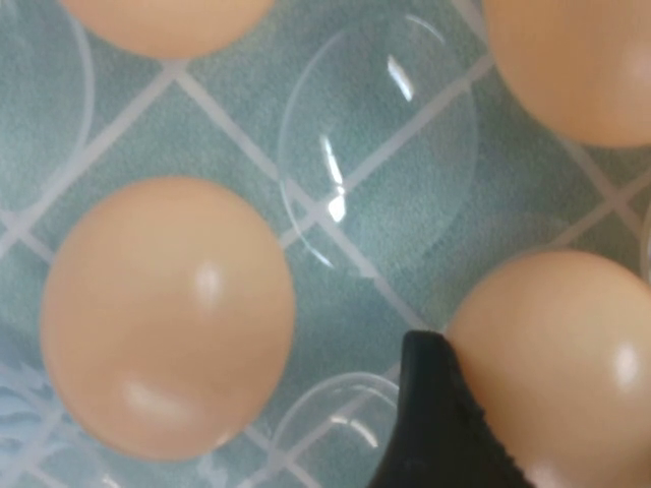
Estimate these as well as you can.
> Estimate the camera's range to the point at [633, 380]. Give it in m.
That's 0.101 m.
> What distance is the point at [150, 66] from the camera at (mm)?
Depth: 124 mm.
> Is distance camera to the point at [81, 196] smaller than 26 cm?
yes
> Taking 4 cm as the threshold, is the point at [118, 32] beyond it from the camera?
yes
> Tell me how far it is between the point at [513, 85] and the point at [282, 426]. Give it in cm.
Looks like 9.6 cm.
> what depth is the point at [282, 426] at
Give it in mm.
It's 152 mm away.
